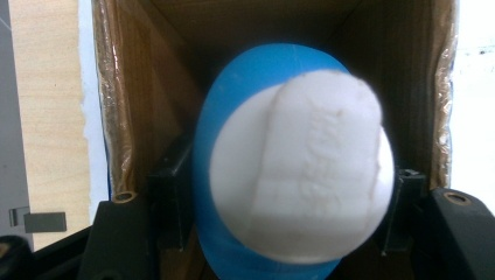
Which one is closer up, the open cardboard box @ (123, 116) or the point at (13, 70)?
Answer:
the open cardboard box @ (123, 116)
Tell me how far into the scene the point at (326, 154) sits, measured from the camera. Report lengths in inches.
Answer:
around 2.4 inches
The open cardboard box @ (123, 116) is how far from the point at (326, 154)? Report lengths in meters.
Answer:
around 0.058 meters
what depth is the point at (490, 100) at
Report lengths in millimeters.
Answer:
around 224 millimeters
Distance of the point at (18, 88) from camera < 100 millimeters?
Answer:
no
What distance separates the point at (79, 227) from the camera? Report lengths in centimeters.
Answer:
around 25.9 centimeters
